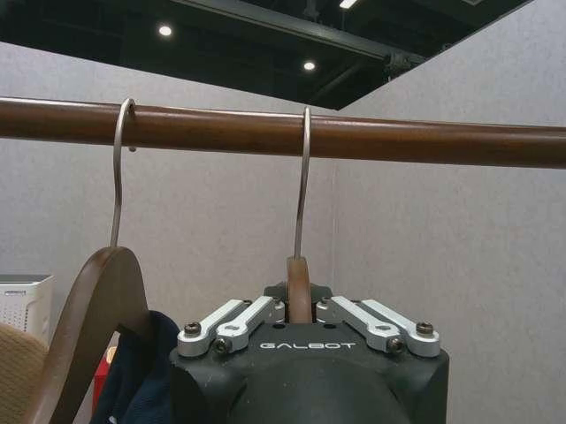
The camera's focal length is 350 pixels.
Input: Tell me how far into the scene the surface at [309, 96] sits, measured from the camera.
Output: 5.89 m
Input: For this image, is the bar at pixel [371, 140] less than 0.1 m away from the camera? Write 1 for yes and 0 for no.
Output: 0
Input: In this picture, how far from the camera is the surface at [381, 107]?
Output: 1.92 m
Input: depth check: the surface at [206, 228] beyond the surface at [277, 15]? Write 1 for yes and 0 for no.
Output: 0
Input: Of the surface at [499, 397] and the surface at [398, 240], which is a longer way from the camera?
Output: the surface at [398, 240]
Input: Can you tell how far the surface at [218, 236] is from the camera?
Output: 2.10 m
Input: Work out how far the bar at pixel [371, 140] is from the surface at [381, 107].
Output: 1.87 m
